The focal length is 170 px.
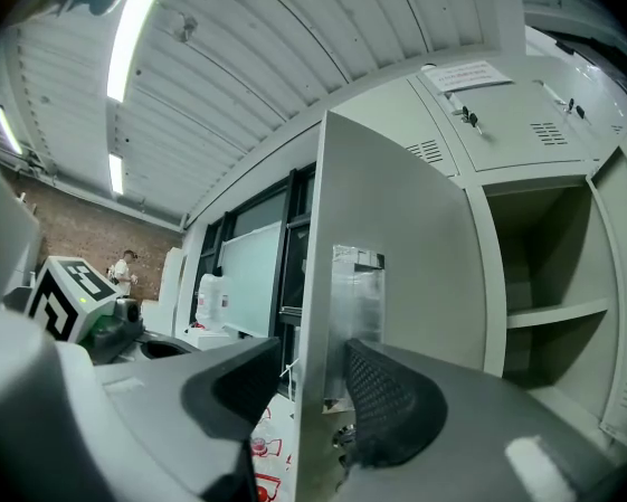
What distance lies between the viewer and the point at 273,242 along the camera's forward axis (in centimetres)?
181.9

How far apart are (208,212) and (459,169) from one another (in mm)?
3672

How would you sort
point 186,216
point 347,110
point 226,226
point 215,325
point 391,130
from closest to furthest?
point 391,130 < point 347,110 < point 215,325 < point 226,226 < point 186,216

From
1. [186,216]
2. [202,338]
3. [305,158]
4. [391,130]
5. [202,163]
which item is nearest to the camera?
[391,130]

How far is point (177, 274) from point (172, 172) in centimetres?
191.0

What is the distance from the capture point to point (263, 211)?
2278 millimetres

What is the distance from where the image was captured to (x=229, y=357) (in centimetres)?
5.8

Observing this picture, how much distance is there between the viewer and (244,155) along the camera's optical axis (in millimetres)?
1992

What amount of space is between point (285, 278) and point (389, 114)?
132.6cm

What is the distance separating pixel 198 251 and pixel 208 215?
79.7 centimetres

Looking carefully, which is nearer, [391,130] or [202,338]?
[391,130]

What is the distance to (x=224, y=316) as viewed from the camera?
1.28 metres

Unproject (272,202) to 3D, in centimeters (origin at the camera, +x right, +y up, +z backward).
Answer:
(-55.5, 64.9, -219.4)

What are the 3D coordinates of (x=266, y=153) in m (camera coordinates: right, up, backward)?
(-0.518, 1.077, -1.691)

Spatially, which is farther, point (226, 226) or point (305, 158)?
point (226, 226)

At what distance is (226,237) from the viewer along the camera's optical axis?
2.75 meters

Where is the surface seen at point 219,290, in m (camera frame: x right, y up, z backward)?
(-0.785, -0.323, -1.281)

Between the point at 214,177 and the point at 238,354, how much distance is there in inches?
120.17

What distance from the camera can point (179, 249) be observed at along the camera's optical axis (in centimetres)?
292.2

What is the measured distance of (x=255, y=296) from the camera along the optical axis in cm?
175.9

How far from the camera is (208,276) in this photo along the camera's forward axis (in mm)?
1300

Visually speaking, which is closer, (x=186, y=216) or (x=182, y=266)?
(x=182, y=266)

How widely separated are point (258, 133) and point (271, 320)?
1.98m
